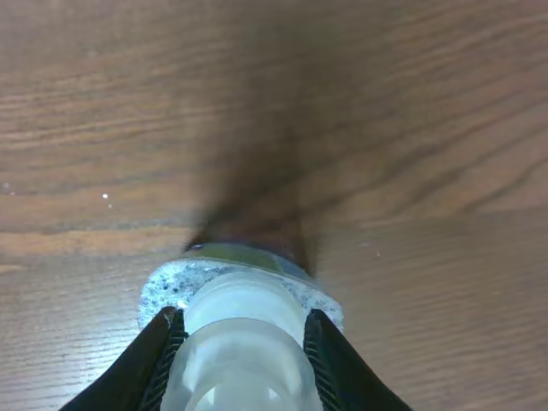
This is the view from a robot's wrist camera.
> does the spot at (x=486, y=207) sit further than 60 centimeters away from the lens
no
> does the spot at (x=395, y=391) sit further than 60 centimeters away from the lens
no
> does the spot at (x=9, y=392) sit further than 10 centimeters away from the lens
yes
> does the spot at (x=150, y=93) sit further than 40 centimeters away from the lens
no
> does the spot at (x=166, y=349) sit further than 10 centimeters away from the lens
no
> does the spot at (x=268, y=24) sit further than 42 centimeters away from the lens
no
